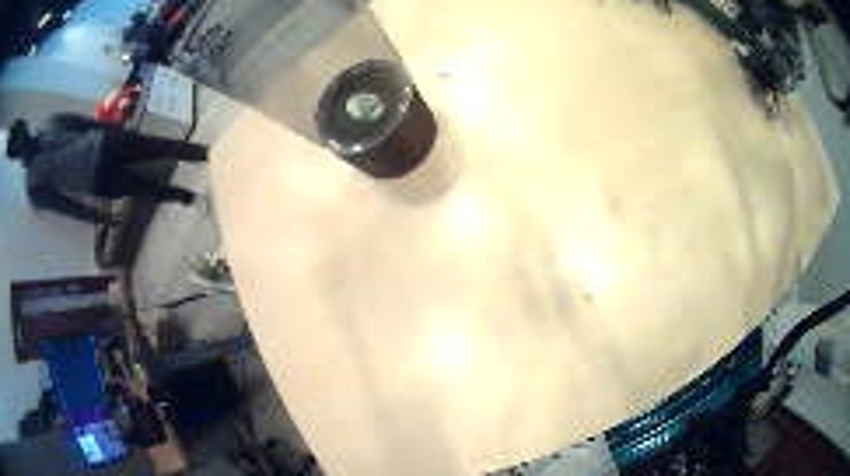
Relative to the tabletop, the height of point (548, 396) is 0 mm.
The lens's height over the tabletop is 298 mm.
